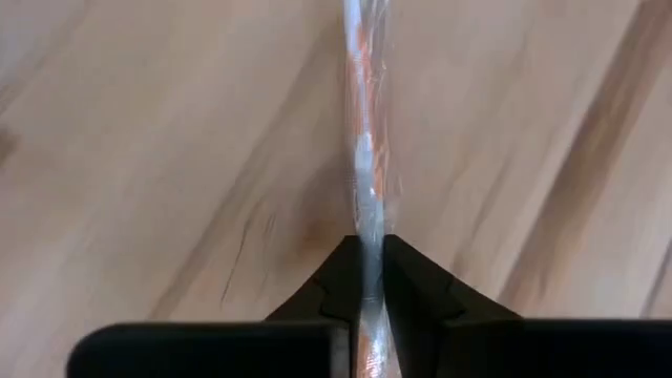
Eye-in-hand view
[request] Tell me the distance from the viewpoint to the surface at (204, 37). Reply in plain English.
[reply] Roughly 11.2 centimeters from the viewpoint.
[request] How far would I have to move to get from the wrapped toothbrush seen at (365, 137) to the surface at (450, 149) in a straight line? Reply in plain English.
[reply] About 2.8 centimeters, straight-line.
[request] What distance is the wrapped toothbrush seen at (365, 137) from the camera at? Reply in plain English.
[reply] Approximately 11.0 centimeters.
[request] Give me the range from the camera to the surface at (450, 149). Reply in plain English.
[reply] Roughly 11.1 centimeters.
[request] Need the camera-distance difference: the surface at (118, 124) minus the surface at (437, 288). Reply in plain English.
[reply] About 3.8 centimeters.
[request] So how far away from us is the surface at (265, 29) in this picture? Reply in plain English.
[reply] Somewhere near 11.3 centimeters.
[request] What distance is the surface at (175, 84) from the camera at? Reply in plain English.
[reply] About 10.9 centimeters.
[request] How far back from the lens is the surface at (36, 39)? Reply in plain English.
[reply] I'd say 10.9 centimeters.
